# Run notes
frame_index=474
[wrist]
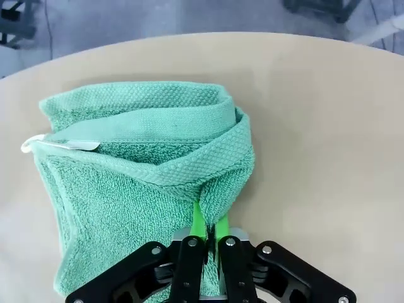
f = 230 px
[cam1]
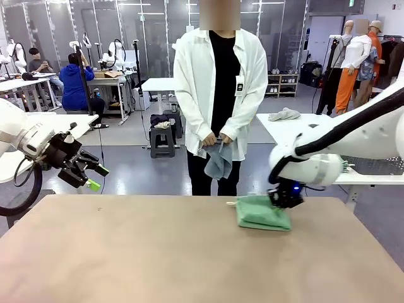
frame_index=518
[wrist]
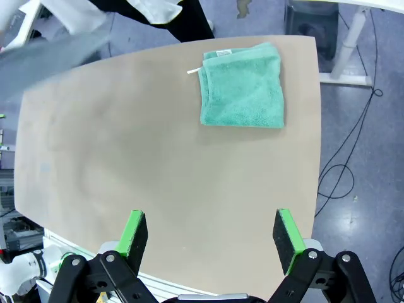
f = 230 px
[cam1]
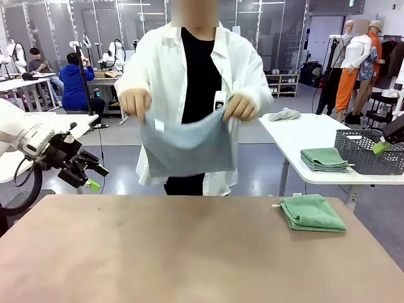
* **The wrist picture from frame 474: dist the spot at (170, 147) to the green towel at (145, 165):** 2 cm
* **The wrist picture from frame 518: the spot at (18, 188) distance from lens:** 80 cm
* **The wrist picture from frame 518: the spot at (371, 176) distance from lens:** 108 cm
